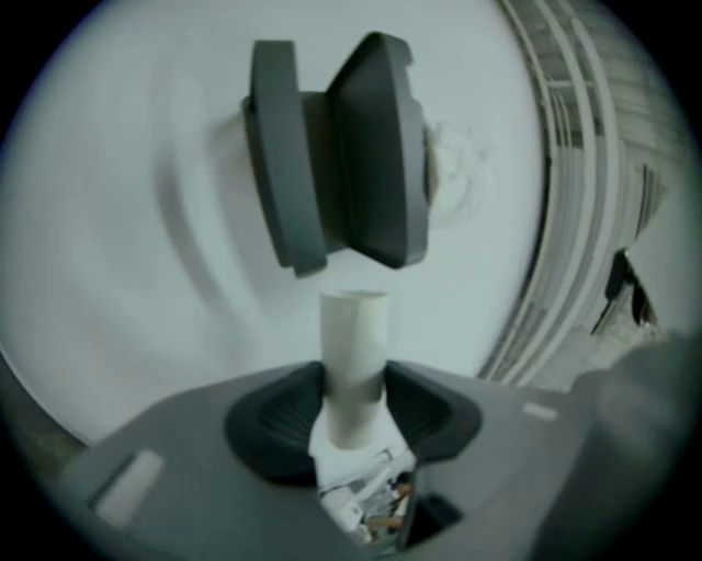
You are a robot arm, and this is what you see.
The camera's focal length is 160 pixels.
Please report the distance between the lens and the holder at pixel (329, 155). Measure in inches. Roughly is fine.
5
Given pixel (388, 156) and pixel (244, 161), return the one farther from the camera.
pixel (244, 161)
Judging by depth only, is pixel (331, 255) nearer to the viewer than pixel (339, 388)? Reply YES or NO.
NO
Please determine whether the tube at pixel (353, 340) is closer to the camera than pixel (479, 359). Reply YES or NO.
YES
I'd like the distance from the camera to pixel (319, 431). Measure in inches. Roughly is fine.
12
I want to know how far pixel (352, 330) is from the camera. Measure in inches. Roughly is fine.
3
